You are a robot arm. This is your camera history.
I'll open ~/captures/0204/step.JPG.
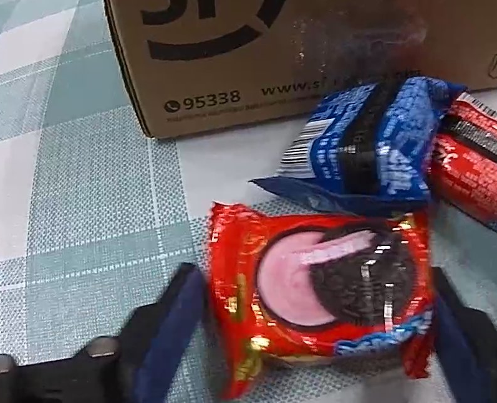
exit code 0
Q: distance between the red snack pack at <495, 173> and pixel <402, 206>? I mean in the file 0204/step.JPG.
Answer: 4.9 cm
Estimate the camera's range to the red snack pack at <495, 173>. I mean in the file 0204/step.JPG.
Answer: 12.6 cm
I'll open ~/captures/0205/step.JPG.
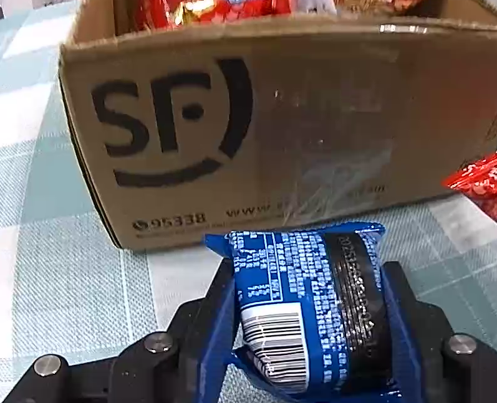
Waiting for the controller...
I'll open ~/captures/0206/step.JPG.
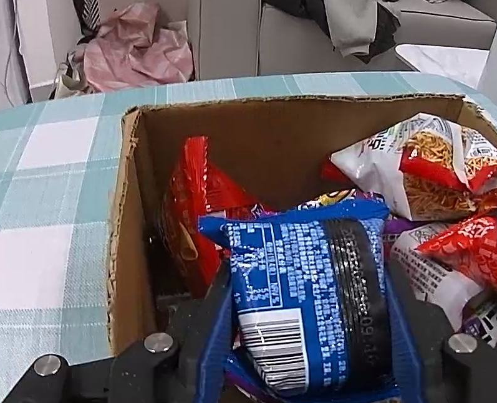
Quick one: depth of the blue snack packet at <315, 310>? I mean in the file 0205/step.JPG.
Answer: 11.2 cm
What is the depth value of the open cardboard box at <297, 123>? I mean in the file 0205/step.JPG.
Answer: 13.7 cm
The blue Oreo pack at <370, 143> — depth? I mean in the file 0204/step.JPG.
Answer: 12.0 cm
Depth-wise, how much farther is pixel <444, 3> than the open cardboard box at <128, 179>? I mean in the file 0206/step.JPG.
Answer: 108.6 cm
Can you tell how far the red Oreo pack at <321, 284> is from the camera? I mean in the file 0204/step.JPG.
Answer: 10.4 cm
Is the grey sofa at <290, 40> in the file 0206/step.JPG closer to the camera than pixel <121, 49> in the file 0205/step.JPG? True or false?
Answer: False
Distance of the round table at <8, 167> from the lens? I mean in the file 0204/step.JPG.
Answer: 17.6 cm
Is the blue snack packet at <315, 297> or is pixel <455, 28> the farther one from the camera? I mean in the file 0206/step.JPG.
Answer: Pixel <455, 28>
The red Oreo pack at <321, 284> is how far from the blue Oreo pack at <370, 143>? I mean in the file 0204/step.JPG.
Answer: 4.9 cm
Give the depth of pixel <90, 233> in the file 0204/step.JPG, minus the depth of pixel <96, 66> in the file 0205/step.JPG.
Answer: 4.0 cm
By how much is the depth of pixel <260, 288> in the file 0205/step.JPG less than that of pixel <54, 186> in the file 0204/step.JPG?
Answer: 4.9 cm
